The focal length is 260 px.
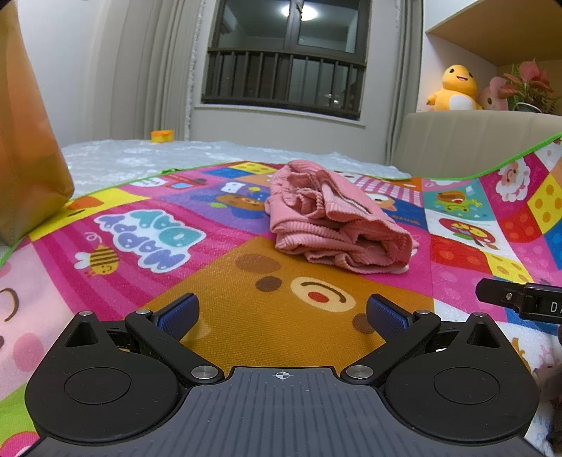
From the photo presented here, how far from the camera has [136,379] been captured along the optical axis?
51 mm

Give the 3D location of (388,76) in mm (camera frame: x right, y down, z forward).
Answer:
(891, -1282, 1751)

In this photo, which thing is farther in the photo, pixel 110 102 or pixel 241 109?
pixel 241 109

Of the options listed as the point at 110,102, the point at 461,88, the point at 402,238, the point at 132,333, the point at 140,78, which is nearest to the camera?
the point at 132,333

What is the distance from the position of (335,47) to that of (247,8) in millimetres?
897

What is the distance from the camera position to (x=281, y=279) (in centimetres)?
20.2

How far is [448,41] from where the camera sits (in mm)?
956

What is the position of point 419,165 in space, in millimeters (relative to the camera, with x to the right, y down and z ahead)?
(588, -285, 976)

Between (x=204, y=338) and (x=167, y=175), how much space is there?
46.0 centimetres

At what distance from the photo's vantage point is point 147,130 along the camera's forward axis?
196.9 centimetres

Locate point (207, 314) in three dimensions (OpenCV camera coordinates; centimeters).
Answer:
(-4.7, 5.2, 15.6)

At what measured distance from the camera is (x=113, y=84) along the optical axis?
1.425 metres

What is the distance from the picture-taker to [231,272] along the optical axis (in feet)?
0.658

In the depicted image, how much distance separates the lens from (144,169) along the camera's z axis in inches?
22.50

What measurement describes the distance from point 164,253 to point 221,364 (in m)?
0.139

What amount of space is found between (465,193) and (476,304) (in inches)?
20.29

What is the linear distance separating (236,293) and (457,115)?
96.8 centimetres

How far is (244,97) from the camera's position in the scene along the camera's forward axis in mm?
2060

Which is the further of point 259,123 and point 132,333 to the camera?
point 259,123

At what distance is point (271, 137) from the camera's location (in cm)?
206.4

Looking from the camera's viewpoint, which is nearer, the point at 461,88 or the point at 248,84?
the point at 461,88

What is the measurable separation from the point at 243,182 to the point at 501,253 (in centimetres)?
49.7

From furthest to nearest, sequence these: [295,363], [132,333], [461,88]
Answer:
[461,88] → [295,363] → [132,333]
